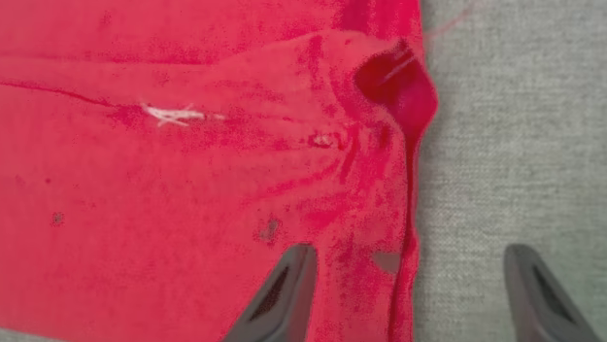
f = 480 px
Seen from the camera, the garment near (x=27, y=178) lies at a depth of 17.5 cm.
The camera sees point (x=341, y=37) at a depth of 13.8 cm.
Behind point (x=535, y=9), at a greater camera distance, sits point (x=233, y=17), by 3.3 cm.
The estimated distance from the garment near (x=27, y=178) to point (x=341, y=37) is 11.4 cm.
